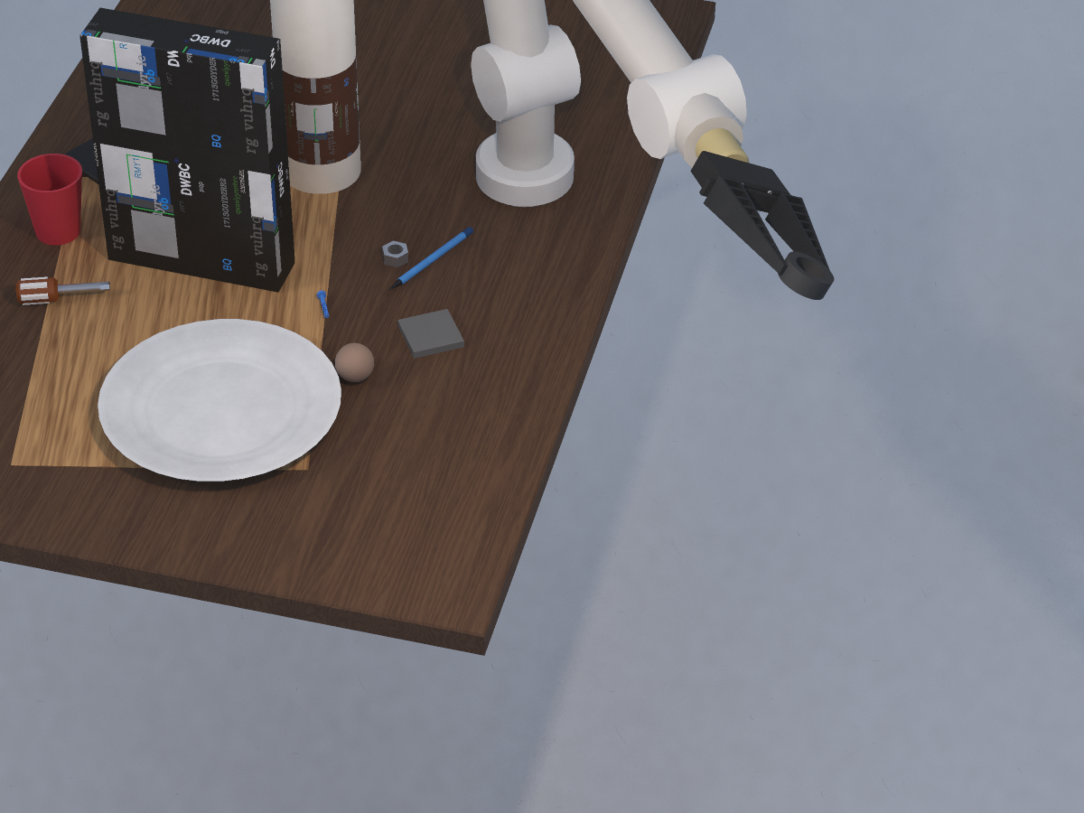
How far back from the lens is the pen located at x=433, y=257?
2.83 metres.
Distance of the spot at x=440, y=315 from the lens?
2.76 metres.
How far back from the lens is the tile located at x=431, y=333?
2.74 metres.
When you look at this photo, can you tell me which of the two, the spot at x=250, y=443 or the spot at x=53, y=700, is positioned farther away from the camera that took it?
The spot at x=53, y=700.
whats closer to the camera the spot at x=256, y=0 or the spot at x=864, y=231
The spot at x=256, y=0.
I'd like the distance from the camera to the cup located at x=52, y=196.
2.80 metres.
